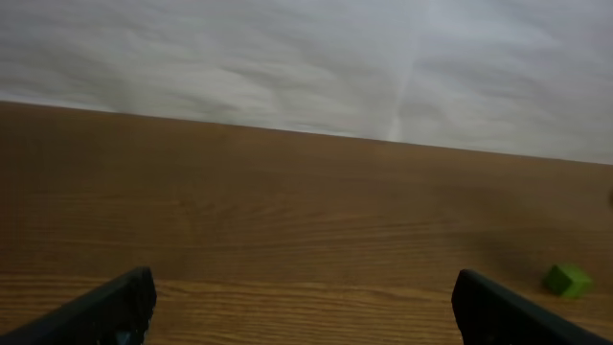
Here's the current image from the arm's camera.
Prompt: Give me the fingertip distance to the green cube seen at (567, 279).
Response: approx 15.5 in

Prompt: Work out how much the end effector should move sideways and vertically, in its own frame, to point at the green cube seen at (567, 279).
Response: 11.2 in right and 7.2 in down

